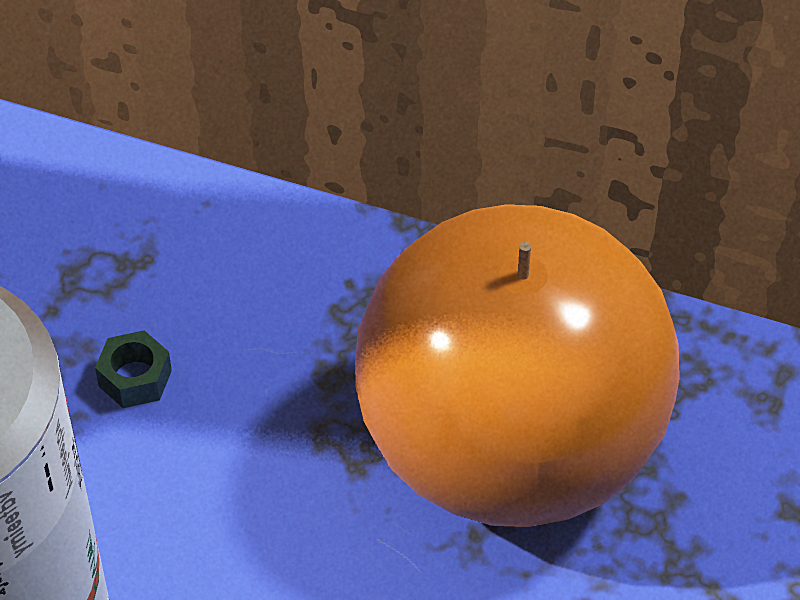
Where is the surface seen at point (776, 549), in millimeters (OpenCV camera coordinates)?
(89, 59, 525)

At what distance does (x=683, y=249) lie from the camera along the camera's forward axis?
106.3 cm

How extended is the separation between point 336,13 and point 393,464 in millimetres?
543

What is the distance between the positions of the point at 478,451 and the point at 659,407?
4.4cm

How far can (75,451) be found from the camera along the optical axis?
1.366ft

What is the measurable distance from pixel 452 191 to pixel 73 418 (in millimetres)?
561

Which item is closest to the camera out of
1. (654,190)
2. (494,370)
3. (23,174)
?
(494,370)

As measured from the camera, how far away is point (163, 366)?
0.547m

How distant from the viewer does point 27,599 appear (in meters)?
0.416

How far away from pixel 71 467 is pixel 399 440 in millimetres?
103

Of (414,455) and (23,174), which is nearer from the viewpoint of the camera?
(414,455)

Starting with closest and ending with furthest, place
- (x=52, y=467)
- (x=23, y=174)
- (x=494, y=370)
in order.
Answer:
(x=52, y=467), (x=494, y=370), (x=23, y=174)

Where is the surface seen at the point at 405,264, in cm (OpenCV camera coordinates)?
(0.1, -0.8, 50.2)

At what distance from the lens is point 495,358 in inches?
18.88

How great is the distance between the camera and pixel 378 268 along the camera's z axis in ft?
1.888

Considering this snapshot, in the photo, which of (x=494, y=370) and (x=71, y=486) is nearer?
(x=71, y=486)

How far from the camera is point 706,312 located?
56.7 cm

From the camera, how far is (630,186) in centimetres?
104.2

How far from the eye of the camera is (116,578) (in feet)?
1.708

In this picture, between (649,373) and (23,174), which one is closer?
(649,373)

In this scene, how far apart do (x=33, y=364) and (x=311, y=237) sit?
7.66 inches

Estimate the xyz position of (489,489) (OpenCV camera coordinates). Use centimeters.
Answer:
(2.0, 4.2, 48.9)

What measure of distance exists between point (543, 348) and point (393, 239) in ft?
0.360
